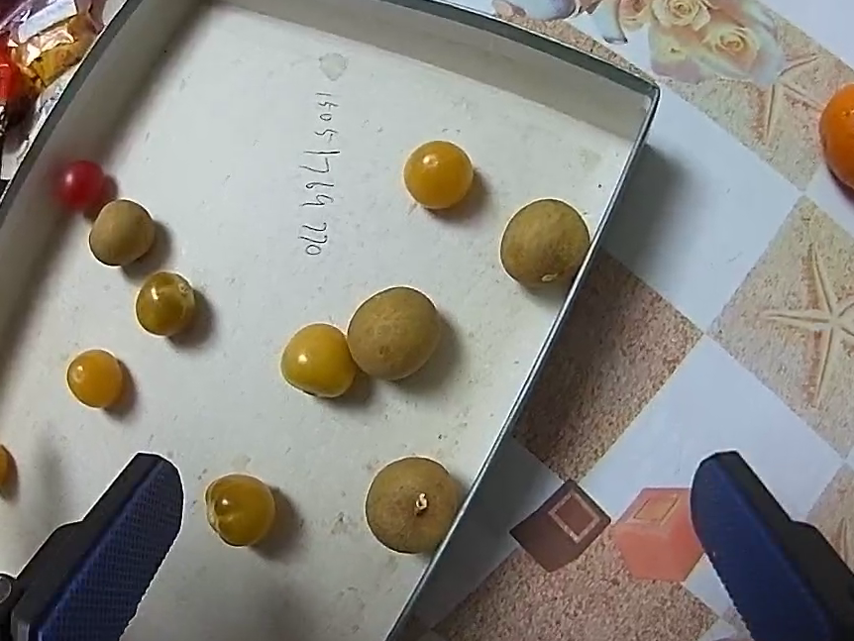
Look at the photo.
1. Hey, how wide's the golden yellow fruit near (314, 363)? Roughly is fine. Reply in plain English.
The width of the golden yellow fruit near (314, 363) is 2 centimetres.
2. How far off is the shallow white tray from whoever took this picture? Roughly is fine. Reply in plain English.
The camera sees the shallow white tray at a depth of 23 centimetres.
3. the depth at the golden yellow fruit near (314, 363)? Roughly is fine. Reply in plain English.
The z-distance from the camera to the golden yellow fruit near (314, 363) is 17 centimetres.
